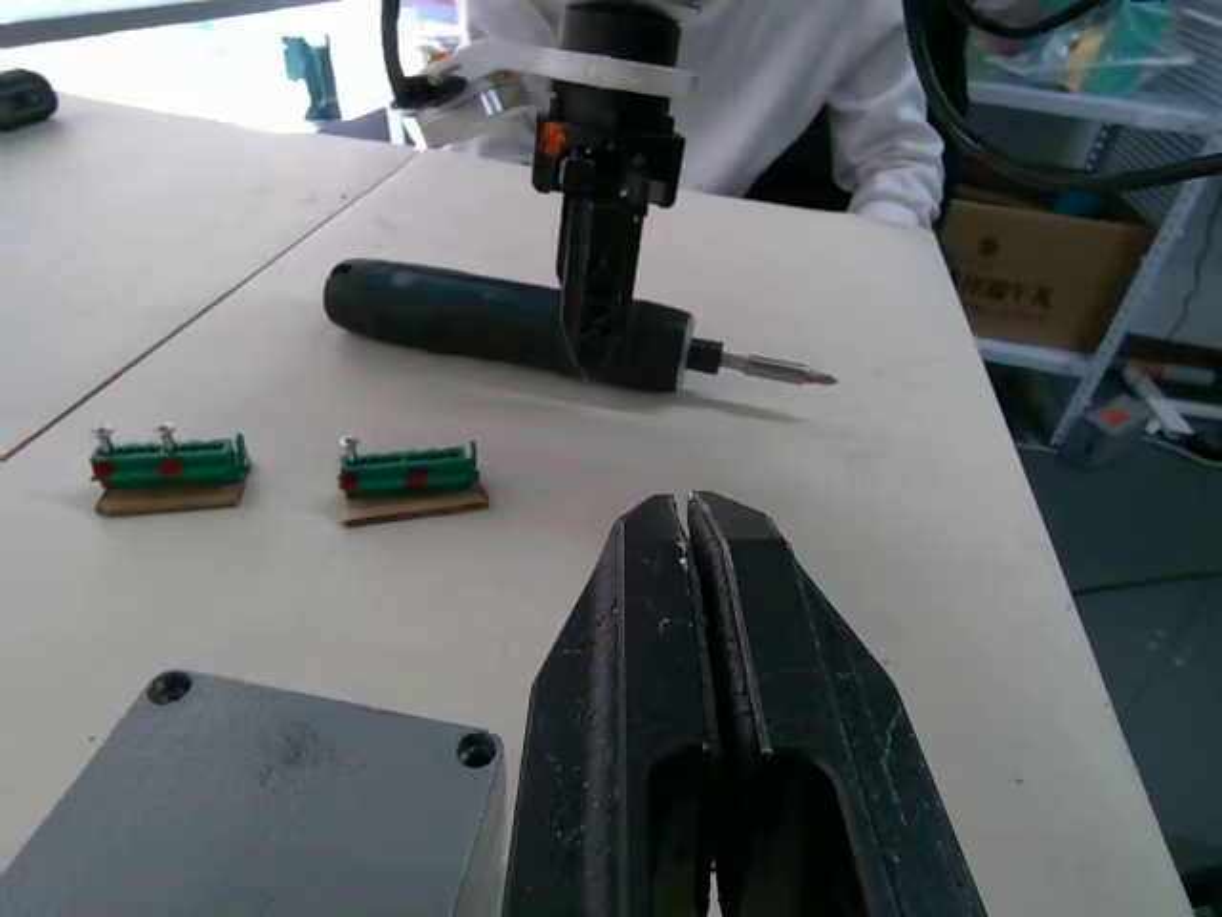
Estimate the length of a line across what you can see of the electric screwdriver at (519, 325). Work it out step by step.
True span ≈ 23.8 cm
Endpoints: (326, 293), (830, 377)
Span in the image = √((830 − 326)² + (377 − 293)²) = 511 px
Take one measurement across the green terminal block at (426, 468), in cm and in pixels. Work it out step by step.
True span ≈ 4.7 cm
Endpoints: (340, 468), (476, 468)
Span in the image = 476 − 340 = 136 px
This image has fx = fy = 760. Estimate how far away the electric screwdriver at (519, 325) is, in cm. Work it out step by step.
Depth = focal length × true span / span in the image = 760 × 23.8 / 511 = 35.4 cm
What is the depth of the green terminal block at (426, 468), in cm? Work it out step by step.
Depth = focal length × true span / span in the image = 760 × 4.7 / 136 = 26.3 cm
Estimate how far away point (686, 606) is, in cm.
7.0
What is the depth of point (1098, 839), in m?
0.203
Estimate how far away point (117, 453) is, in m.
0.258
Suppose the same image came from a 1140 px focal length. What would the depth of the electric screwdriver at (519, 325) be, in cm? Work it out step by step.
Depth = focal length × true span / span in the image = 1140 × 23.8 / 511 = 53.1 cm
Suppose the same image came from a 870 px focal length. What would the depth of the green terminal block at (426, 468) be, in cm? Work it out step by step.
Depth = focal length × true span / span in the image = 870 × 4.7 / 136 = 30.1 cm
